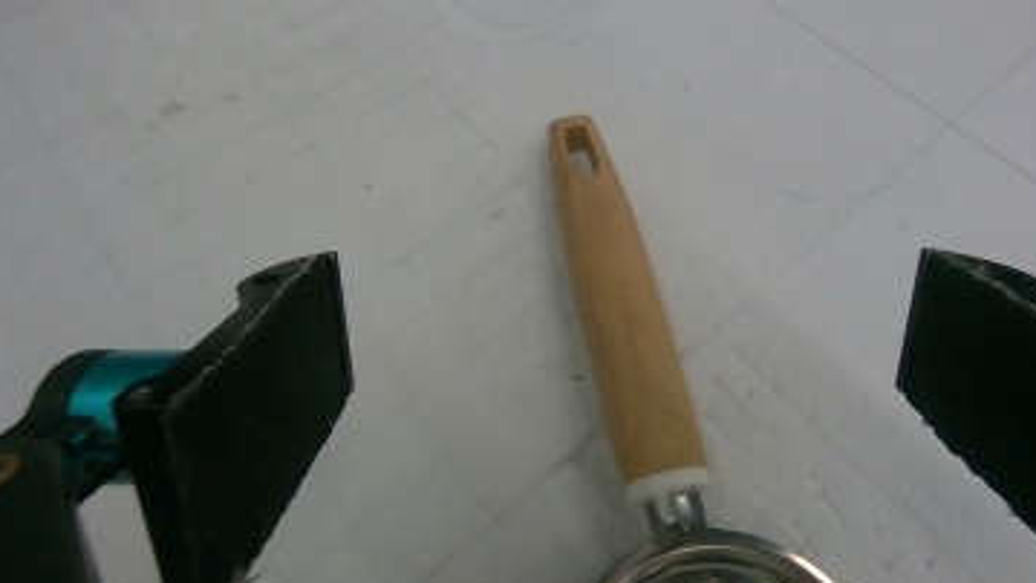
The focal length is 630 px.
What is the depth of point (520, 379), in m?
0.166
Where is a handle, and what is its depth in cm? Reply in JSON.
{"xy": [639, 376], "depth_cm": 15.2}
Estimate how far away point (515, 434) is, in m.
0.158
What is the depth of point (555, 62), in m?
0.230
